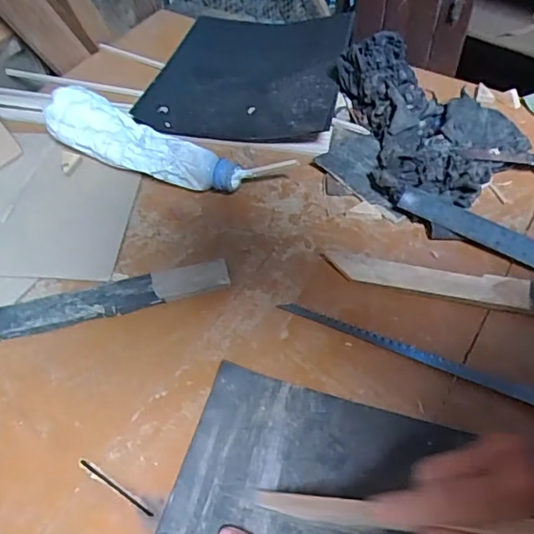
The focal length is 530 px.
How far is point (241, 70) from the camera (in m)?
0.66
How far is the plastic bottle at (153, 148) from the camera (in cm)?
56.4
